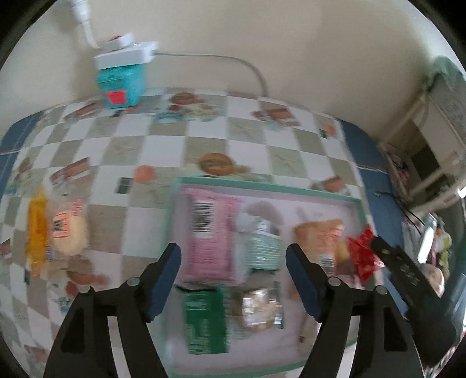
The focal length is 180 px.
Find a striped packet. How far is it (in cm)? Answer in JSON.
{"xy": [264, 247], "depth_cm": 16.7}
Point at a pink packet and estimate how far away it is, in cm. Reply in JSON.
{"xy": [211, 235], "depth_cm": 17.1}
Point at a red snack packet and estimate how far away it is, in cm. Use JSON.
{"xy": [361, 253], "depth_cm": 18.4}
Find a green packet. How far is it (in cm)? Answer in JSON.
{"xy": [204, 317], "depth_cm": 14.4}
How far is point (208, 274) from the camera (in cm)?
16.2
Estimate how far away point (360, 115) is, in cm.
38.8
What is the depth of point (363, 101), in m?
0.343
